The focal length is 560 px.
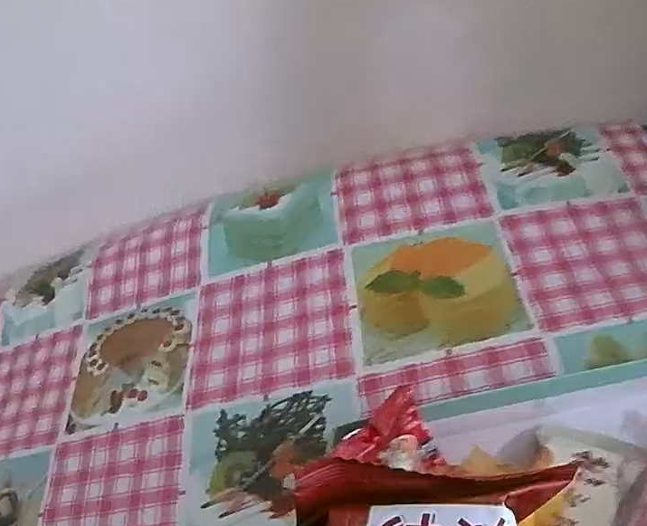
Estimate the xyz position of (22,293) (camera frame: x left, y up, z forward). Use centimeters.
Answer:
(31.9, -1.4, 53.1)

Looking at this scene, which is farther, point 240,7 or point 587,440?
point 240,7

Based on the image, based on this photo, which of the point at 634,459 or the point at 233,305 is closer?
the point at 634,459

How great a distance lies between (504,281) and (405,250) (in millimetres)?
81

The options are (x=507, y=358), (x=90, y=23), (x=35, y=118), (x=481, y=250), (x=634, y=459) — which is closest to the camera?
(x=634, y=459)

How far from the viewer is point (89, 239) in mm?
580

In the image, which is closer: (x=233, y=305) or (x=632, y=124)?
(x=233, y=305)

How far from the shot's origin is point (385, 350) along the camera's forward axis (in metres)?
0.363

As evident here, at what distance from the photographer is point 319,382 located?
0.359 m

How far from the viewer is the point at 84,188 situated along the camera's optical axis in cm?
54.7

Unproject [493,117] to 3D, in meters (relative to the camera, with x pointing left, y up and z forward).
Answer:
(-0.154, 0.144, 0.502)

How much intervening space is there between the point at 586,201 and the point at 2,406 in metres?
0.541

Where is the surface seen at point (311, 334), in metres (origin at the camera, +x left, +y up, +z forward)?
(0.008, -0.050, 0.394)

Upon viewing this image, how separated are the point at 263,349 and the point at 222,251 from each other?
12.1 centimetres

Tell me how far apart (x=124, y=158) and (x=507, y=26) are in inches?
14.76

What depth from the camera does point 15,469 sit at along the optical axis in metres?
0.386

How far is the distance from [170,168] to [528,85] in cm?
34.6

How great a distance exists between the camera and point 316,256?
1.466 ft

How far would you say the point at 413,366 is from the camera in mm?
347

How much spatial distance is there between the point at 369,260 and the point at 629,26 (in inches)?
13.15

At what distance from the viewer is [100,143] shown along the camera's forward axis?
52.1cm

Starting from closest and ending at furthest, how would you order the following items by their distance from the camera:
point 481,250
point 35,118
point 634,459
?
1. point 634,459
2. point 481,250
3. point 35,118

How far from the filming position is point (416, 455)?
0.256 meters
